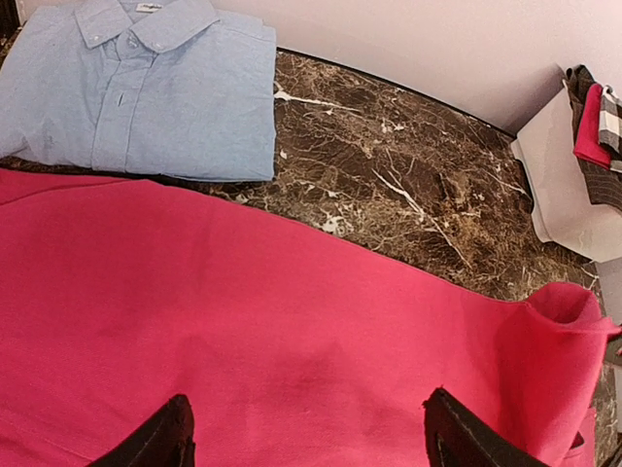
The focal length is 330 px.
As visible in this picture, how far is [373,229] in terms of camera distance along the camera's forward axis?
0.330m

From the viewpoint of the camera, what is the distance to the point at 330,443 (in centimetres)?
21.4

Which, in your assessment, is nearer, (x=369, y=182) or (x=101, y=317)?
(x=101, y=317)

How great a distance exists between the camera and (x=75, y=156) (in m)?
0.218

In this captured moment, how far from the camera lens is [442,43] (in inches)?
15.91

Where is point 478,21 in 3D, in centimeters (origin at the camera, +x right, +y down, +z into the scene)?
(25.0, -30.2, 36.1)

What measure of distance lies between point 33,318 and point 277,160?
253 mm

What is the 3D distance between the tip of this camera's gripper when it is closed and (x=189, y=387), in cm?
14.4

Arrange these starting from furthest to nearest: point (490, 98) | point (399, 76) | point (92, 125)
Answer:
point (490, 98), point (399, 76), point (92, 125)

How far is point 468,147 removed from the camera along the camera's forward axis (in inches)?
18.53

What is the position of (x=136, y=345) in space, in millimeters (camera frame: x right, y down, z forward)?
(-113, 76, 200)

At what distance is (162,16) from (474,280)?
44.5 cm

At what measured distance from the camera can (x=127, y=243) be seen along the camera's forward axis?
22.2 cm

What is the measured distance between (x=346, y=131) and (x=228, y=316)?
0.810 ft

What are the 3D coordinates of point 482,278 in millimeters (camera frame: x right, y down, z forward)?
(224, 55, 371)

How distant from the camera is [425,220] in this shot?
1.199 ft

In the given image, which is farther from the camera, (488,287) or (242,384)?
(488,287)

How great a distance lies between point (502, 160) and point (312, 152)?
389mm

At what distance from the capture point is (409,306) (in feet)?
0.998

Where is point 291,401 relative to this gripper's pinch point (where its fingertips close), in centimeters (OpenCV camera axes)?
(-1.1, 6.7, 12.9)

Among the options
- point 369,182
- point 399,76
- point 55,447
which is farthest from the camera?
point 399,76

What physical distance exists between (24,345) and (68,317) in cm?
4.2

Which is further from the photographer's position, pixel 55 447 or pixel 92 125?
pixel 92 125

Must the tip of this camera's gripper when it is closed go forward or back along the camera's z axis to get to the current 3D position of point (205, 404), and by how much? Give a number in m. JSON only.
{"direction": "forward", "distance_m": 0.108}

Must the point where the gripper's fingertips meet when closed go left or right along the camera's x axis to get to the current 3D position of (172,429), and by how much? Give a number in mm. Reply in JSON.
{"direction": "left", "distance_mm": 38}

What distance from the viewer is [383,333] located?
283 millimetres

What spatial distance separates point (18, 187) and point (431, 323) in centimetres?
39.2
